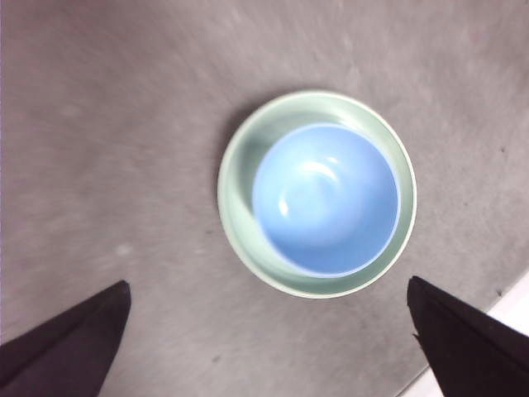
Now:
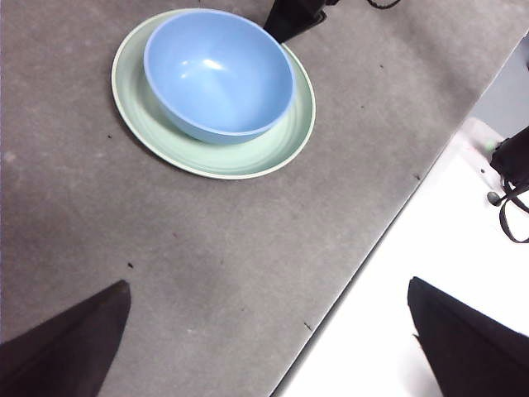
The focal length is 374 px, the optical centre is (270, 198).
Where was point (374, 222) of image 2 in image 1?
hidden
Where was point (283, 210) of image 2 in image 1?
[354, 319]
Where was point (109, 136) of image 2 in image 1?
[208, 232]
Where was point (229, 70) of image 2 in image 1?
[332, 162]
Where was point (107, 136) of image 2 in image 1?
[207, 231]
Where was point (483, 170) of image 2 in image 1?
out of view
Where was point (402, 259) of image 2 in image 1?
hidden
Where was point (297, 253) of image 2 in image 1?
[358, 363]
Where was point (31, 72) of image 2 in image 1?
[143, 155]
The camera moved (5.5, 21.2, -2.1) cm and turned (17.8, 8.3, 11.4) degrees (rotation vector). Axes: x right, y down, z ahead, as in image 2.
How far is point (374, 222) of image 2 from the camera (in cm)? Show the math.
In image 1: hidden, so can't triangulate
Estimated depth: about 38.8 cm
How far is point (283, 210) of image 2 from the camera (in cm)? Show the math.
In image 1: (354, 319)
Lens distortion: small
Without the rotation = (354, 319) rotated by (-17.8, -8.3, -11.4) degrees = (345, 443)
Parallax in y = 443 - 210 = 233 px
Pixels from centre = 443 - 198 = 245 px
Depth = (focal length * move down - pixels from centre * move ahead) / parallax = (374 * 21.2 - 245 * (-2.1)) / 233 = (7928.8 - (-514.5)) / 233 = 8443.3 / 233 = 36.2 cm
